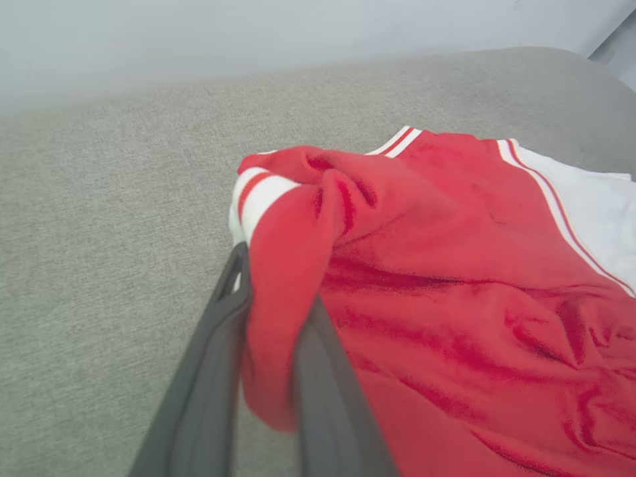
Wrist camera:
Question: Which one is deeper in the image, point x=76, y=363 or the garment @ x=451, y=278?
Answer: the garment @ x=451, y=278

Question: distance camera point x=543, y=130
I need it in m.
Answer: ~0.351 m

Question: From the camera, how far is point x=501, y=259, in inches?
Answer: ~8.2 in

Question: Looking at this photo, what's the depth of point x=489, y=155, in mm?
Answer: ~295 mm

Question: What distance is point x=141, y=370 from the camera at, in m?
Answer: ~0.155 m

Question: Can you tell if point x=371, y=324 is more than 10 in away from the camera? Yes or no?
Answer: no

